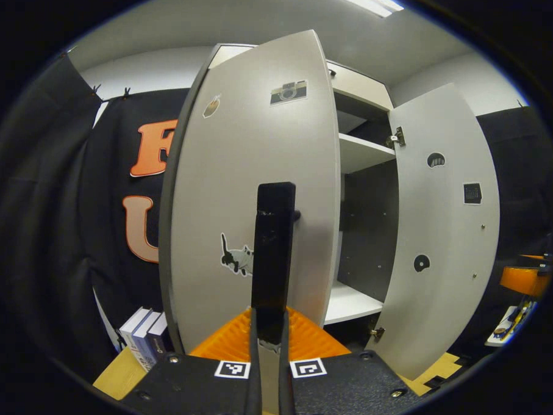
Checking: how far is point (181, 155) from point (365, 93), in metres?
About 0.428 metres, straight-line.
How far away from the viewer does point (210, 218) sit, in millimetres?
About 178 millimetres from the camera.
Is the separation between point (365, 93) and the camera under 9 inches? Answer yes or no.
No.
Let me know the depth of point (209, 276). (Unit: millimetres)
Its depth is about 174 millimetres.
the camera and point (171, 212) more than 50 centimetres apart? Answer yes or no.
No.
